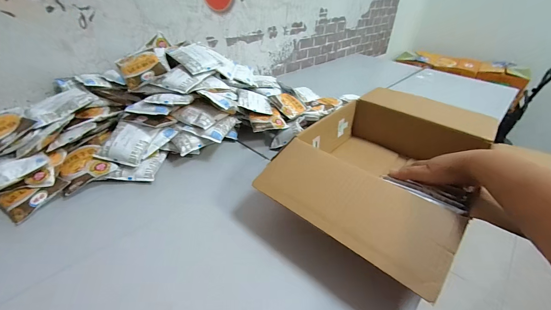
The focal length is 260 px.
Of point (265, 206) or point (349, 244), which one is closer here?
point (349, 244)

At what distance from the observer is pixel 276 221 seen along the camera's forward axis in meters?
0.475

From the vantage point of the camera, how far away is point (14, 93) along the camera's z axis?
57.5 cm

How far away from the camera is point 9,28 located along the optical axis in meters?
0.519

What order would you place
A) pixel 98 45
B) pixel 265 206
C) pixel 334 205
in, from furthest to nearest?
pixel 98 45, pixel 265 206, pixel 334 205

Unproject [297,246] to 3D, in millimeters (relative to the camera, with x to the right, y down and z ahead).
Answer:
(39, 163, 459)

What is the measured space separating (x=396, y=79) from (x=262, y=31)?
2.229 ft

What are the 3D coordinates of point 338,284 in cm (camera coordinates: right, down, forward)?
(10.3, 21.1, 42.2)

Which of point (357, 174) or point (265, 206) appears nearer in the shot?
point (357, 174)

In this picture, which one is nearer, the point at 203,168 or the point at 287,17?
the point at 203,168

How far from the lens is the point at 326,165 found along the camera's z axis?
45.2 cm

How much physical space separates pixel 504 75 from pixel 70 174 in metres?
2.266

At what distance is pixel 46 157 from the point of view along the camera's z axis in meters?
0.518

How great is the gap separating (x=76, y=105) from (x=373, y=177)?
0.609 meters

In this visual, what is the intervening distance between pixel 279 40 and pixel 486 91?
2.851 ft

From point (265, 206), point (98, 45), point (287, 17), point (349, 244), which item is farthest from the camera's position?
point (287, 17)

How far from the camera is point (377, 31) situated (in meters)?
1.663

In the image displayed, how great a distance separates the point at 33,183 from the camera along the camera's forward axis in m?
0.498

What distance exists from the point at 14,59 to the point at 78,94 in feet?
0.443

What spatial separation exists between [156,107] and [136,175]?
154mm

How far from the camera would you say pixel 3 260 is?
40.0 centimetres

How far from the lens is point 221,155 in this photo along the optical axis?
2.098 feet

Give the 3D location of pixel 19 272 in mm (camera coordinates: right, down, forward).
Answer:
(-385, 176, 388)
